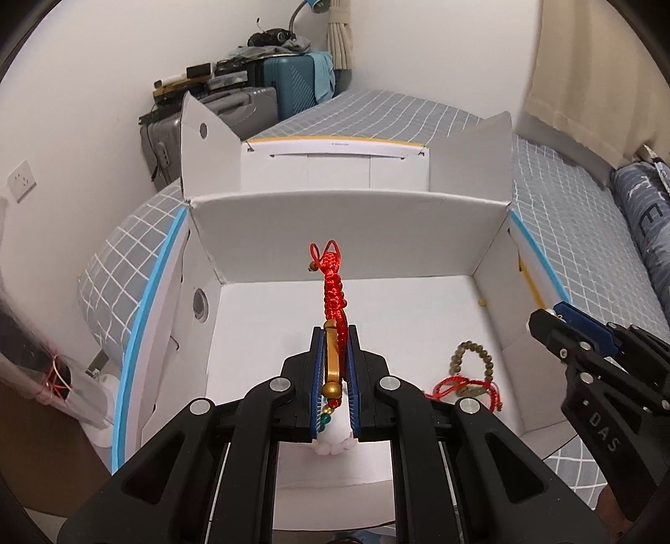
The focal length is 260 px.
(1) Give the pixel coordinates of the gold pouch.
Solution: No gold pouch in view, so I can't say.
